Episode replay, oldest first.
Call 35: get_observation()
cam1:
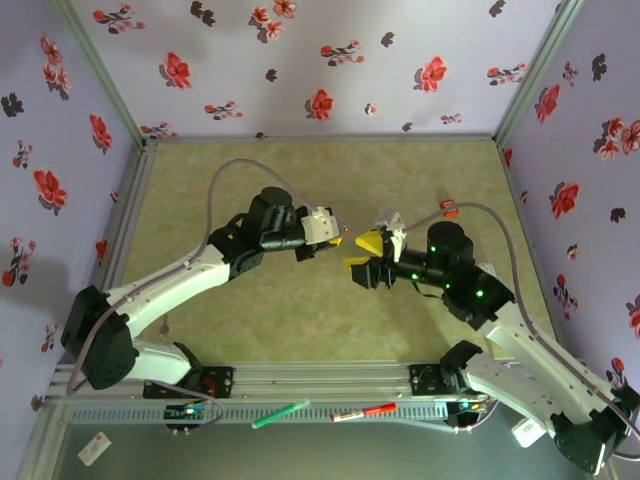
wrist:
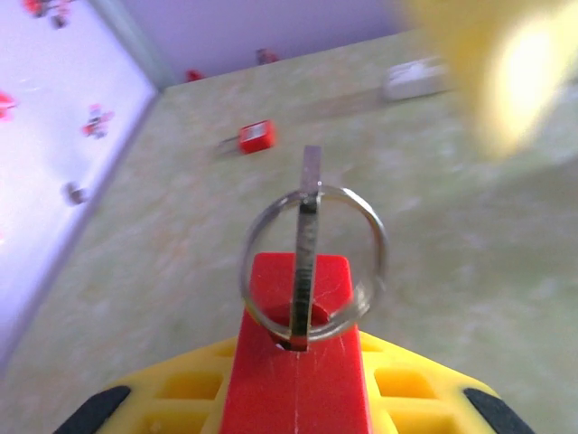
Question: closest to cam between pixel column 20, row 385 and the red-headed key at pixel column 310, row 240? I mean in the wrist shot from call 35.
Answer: the red-headed key at pixel column 310, row 240

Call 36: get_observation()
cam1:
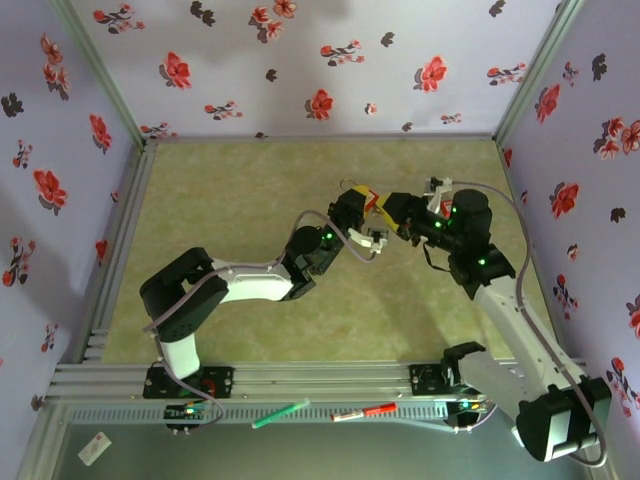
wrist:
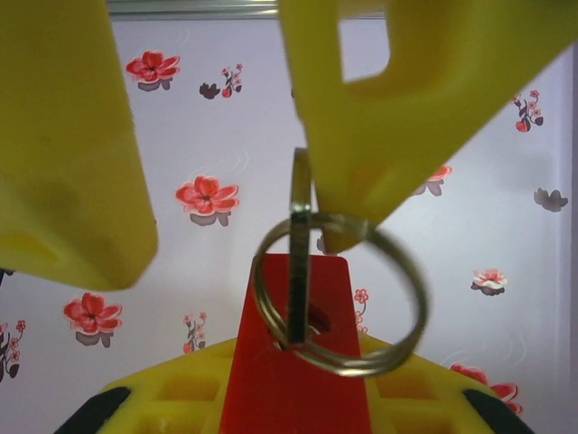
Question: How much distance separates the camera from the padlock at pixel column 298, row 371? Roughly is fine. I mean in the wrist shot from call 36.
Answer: about 7 cm

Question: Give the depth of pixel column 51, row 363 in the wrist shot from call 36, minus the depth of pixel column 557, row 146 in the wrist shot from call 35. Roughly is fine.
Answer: 26 cm

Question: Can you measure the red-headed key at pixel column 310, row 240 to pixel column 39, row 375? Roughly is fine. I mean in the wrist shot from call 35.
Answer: about 51 cm

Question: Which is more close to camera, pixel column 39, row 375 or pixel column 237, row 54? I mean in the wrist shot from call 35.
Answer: pixel column 39, row 375

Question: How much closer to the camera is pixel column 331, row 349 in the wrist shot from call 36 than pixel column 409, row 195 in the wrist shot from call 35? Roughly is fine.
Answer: 31 cm

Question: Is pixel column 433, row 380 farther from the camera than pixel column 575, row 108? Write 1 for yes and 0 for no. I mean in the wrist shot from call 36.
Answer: 0

